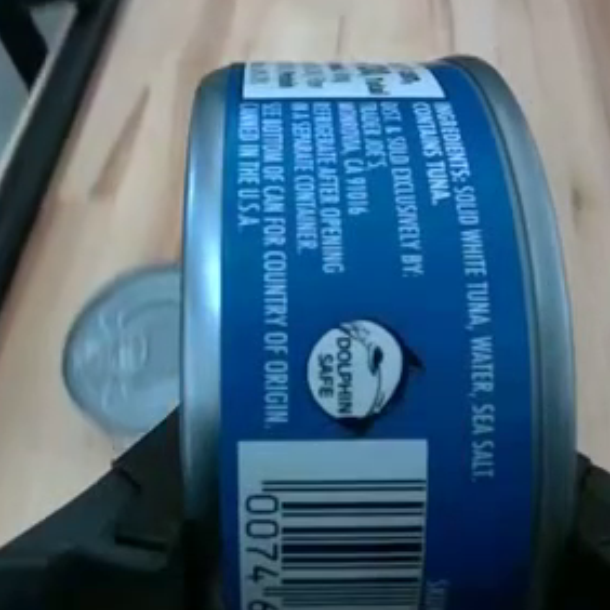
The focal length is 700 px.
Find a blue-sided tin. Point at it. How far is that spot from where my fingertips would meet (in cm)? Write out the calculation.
Where the fingertips would meet: at (325, 414), depth ≈ 11.0 cm
Blue-sided tin: at (379, 340), depth ≈ 6.7 cm
Ahead = object depth - fingertip depth = 6.7 - 11.0 = -4.3 cm
Right of the fingertips ≈ 0.1 cm
Down from the fingertips ≈ -1.4 cm
Distance = √(ahead² + right² + down²) = √((-4.3)² + 0.1² + (-1.4)²) = 4.5 cm
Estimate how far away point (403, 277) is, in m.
0.068
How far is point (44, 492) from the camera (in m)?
0.324
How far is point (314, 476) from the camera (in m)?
0.066
